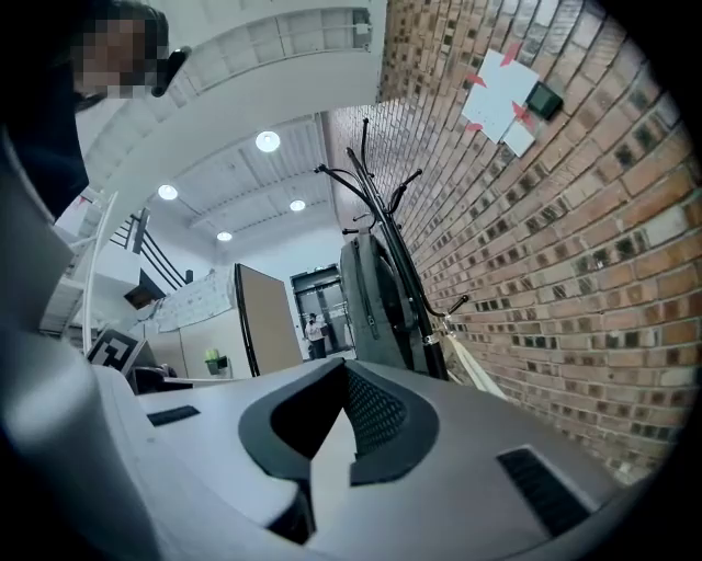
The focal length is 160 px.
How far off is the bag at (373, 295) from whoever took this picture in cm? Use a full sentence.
In camera coordinates, the bag at (373, 295) has a depth of 31.9 cm.

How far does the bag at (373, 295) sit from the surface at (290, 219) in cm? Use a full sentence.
From the surface at (290, 219) to the bag at (373, 295) it is 631.5 cm.

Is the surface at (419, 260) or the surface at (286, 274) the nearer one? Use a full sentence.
In the depth comparison of the surface at (419, 260) and the surface at (286, 274), the closer one is the surface at (419, 260).

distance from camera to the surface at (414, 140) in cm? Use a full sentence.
In camera coordinates, the surface at (414, 140) has a depth of 76.1 cm.

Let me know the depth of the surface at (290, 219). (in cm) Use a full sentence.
Measured from the camera, the surface at (290, 219) is 580.9 cm away.

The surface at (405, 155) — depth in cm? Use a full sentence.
Seen from the camera, the surface at (405, 155) lies at a depth of 90.1 cm.

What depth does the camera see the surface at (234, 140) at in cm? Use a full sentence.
From the viewpoint of this photo, the surface at (234, 140) is 271.2 cm away.

